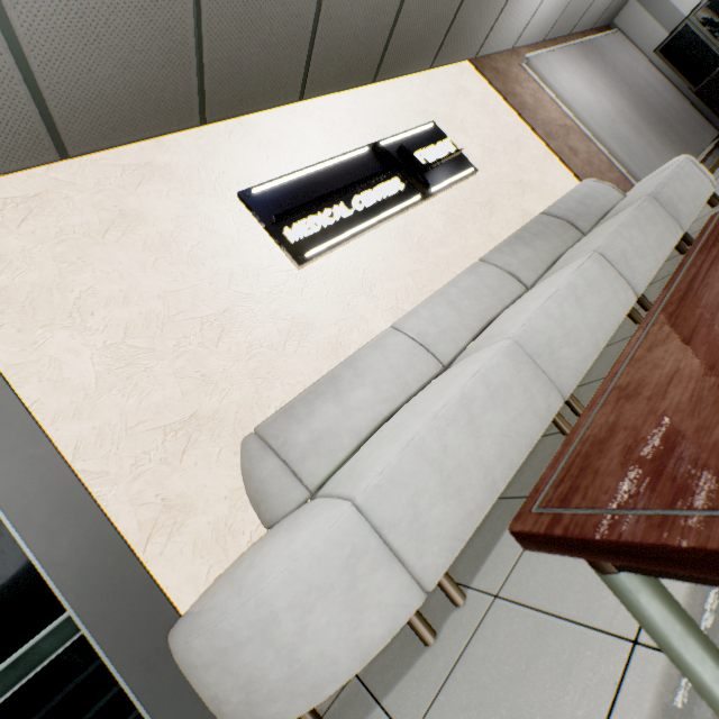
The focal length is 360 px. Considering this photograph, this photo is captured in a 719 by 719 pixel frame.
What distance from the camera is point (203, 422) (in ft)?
6.90

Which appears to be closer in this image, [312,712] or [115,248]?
[312,712]

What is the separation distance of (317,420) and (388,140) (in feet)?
9.47

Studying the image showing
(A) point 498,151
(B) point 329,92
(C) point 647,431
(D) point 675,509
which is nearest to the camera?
(D) point 675,509

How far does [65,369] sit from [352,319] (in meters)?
1.75

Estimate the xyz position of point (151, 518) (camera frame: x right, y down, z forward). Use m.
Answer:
(-1.08, 0.82, 1.86)

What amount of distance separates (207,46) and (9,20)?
1.05m

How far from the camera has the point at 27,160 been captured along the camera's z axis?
2225 millimetres

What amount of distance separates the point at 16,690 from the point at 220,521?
3.25 ft

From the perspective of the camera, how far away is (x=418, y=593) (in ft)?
4.30

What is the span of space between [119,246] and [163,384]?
98cm

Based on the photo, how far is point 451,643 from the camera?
1262 millimetres

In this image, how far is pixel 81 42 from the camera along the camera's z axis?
6.38 feet

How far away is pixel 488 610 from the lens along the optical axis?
1.27 metres

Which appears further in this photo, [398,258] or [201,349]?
[398,258]

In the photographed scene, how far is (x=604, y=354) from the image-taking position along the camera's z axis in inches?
97.0

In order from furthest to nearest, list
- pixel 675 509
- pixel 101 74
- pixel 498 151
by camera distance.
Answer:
pixel 498 151
pixel 101 74
pixel 675 509

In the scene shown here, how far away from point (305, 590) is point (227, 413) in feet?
3.96

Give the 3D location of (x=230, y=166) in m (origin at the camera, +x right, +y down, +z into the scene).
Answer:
(-1.01, -1.52, 2.83)

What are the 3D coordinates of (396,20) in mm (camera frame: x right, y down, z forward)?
(340, -3150, 3344)

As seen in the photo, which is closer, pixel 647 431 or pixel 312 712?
pixel 647 431

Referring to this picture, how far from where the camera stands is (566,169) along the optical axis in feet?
15.1

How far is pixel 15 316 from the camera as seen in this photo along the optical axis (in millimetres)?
1977
